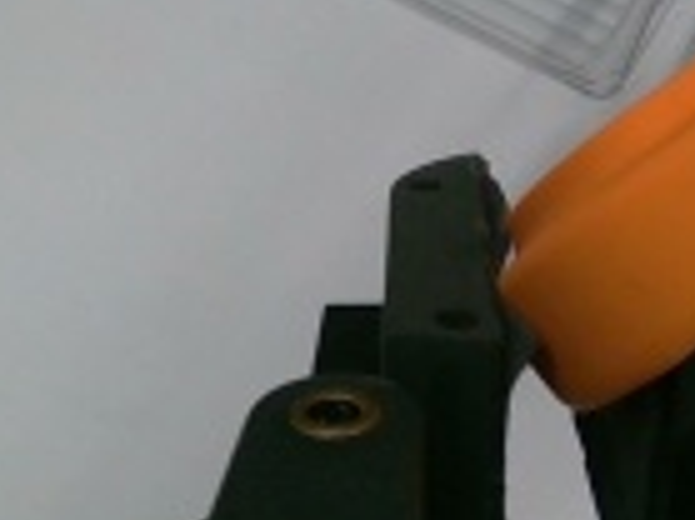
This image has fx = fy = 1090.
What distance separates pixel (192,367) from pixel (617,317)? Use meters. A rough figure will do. ~0.20 m
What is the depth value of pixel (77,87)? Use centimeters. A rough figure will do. Depth: 32 cm.
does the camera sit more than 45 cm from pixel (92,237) no
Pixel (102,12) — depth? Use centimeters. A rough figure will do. About 33 cm.
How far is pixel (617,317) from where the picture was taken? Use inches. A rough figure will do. It's about 3 in away.
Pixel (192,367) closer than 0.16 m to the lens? no
